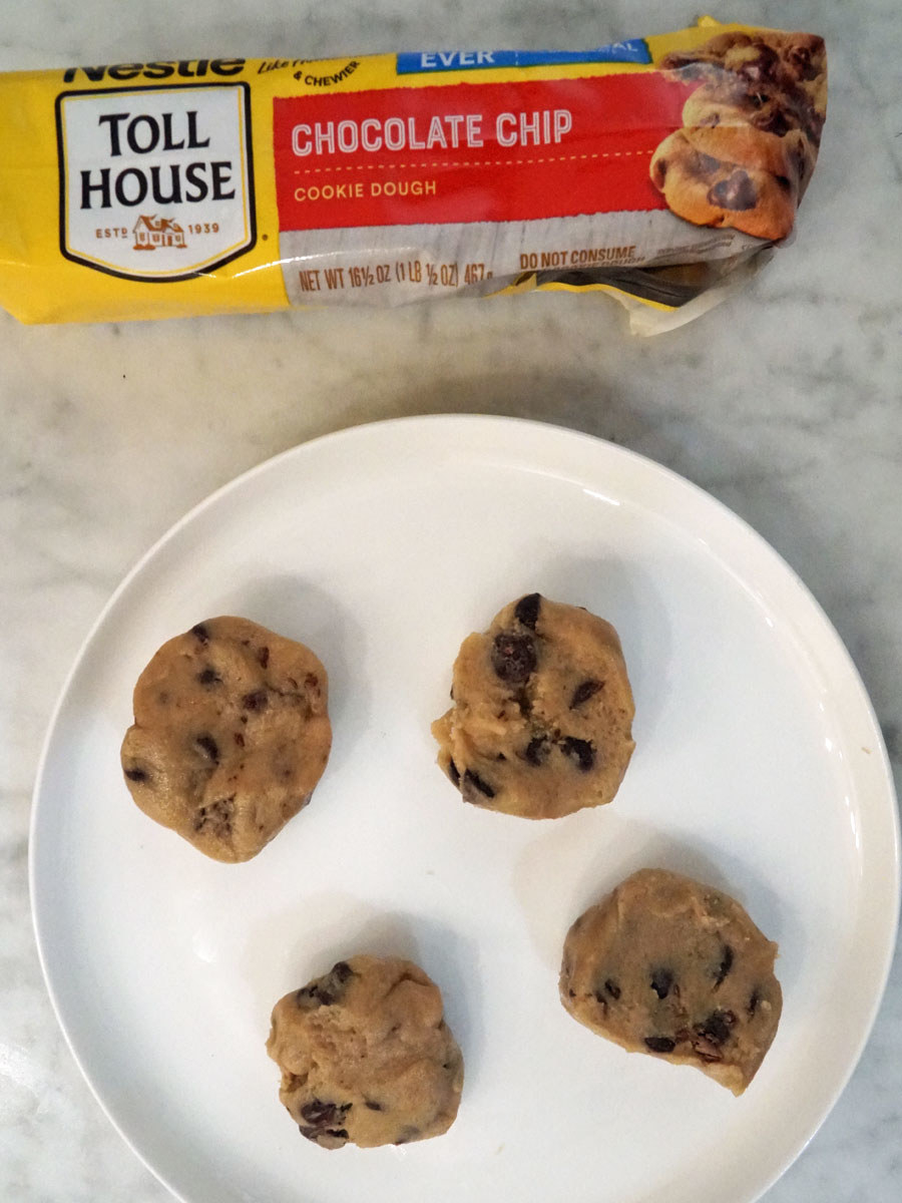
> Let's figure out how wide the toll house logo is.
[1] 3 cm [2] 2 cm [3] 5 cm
3
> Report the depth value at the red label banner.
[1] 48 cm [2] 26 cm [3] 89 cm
2
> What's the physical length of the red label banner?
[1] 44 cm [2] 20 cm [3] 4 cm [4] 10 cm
4
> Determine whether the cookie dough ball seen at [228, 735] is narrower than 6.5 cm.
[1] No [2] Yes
2
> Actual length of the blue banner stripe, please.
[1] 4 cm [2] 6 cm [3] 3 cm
2
